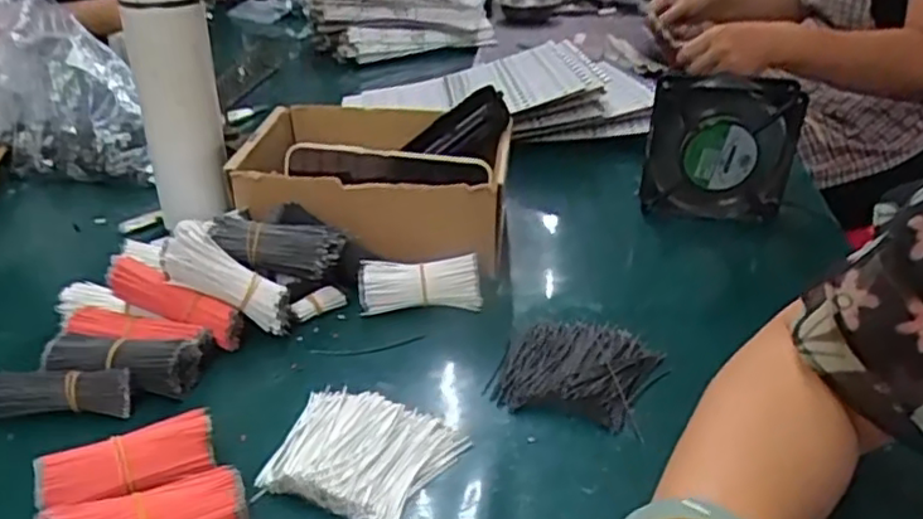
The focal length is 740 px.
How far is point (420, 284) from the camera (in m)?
0.543
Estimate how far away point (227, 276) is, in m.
0.498
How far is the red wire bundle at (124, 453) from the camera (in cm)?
39.7
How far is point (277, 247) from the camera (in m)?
0.532
